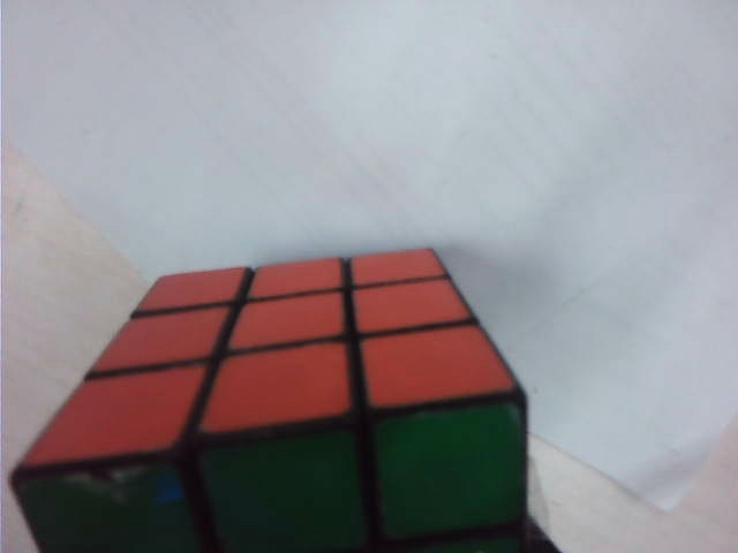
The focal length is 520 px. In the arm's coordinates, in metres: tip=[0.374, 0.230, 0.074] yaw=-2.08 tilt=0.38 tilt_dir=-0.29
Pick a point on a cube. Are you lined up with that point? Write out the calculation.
Cube: pixel (329, 403)
Where the gripper would land: (355, 395)
Offset right in the picture ≈ 0.005 m (measured in the arm's xy plane; from this camera angle, the point appears left of the landing spot)
Offset up in the picture ≈ 0.026 m
Picture right, in the arm's axes = (cos(yaw), sin(yaw)) = (cos(-2.08), sin(-2.08)) = (-0.487, -0.873)
Picture up, in the arm's axes = (-sin(yaw), cos(yaw)) = (0.873, -0.487)
Move = offset right * picture right + offset up * picture up = 0.005 * (-0.487, -0.873) + 0.026 * (0.873, -0.487) = (0.020, -0.017) m
Goal = tip + move = (0.374, 0.230) + (0.020, -0.017) = (0.394, 0.213) m
Distance to move = sqrt(0.020^2 + (-0.017)^2) = 0.026 m
Lined up (within 0.02 m)? 0.026 >= 0.02, so no
